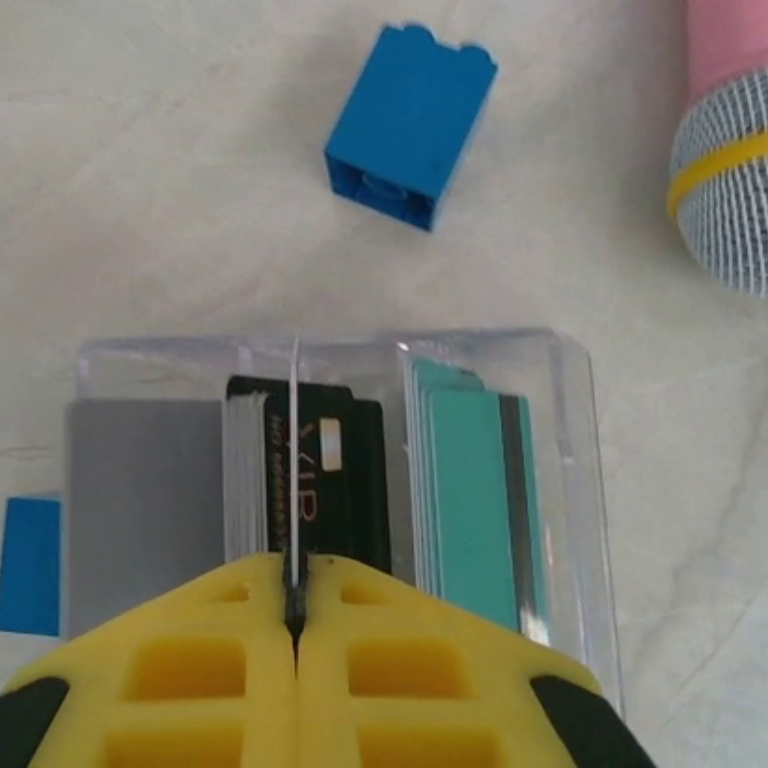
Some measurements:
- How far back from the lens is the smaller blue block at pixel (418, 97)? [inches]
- 7.2 inches
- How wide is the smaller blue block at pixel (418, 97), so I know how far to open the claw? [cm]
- 3.1 centimetres
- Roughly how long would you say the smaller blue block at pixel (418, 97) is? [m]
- 0.045 metres
